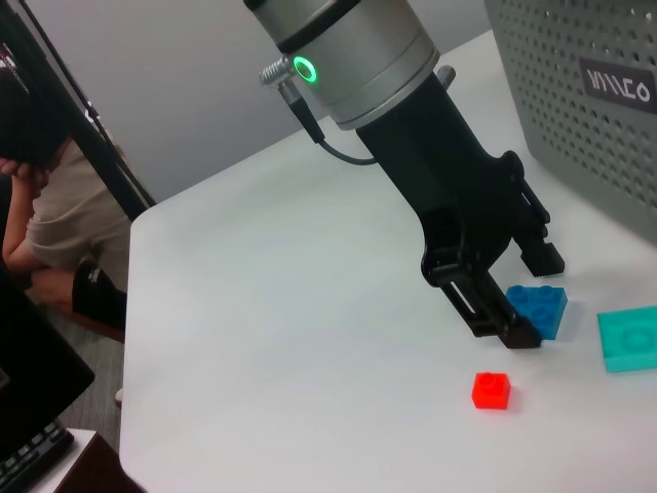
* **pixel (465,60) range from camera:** 68.5 centimetres.
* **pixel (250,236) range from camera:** 56.3 centimetres.
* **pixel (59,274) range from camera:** 142.4 centimetres.
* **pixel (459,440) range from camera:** 30.7 centimetres.
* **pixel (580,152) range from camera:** 37.2 centimetres.
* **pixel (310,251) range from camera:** 50.2 centimetres.
